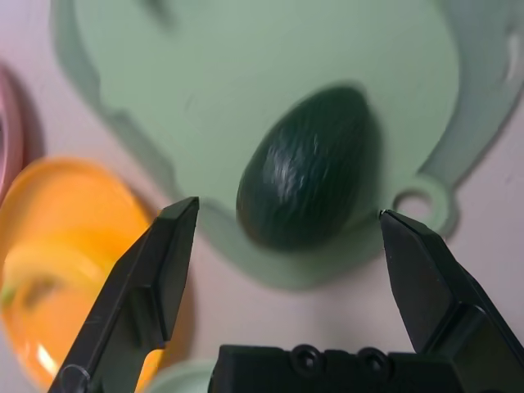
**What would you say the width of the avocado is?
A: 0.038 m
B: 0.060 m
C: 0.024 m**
B

